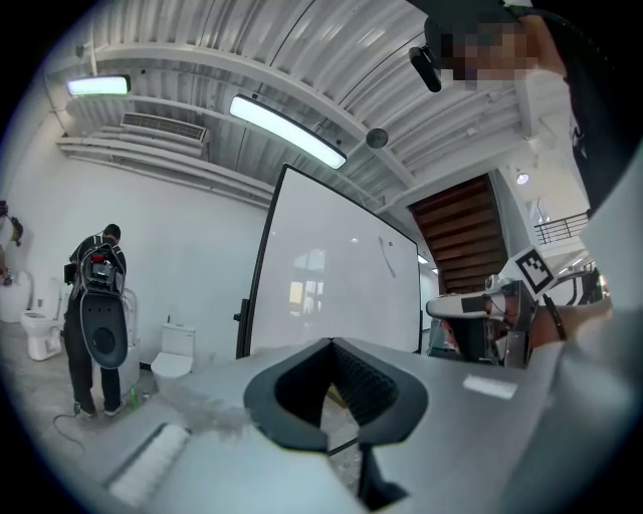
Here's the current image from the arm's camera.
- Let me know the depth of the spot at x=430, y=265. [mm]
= 3389
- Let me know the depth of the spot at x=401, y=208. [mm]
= 1962
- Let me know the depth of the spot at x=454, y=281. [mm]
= 2460
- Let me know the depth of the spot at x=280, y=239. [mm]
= 513
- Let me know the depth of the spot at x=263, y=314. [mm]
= 439
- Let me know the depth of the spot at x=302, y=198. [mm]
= 596
